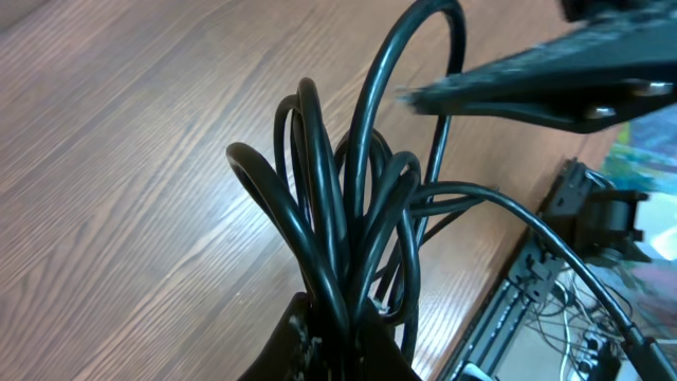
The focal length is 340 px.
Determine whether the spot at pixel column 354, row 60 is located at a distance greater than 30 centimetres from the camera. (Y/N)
Y.
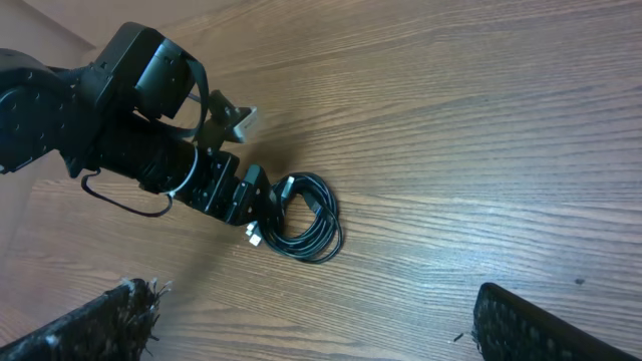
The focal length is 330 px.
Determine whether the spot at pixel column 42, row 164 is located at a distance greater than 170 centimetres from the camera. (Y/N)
N.
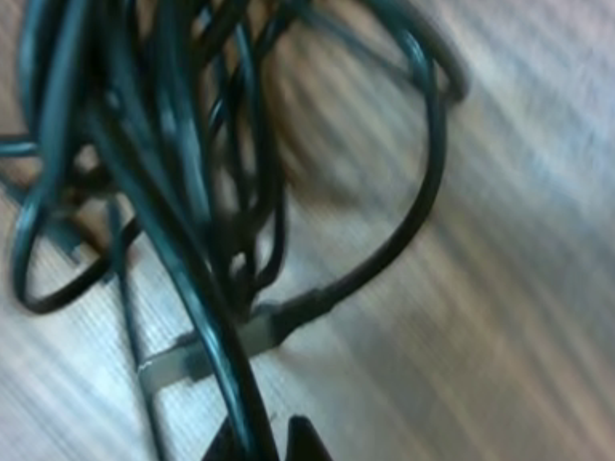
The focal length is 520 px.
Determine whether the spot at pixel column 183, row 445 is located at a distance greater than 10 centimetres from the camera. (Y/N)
Y.
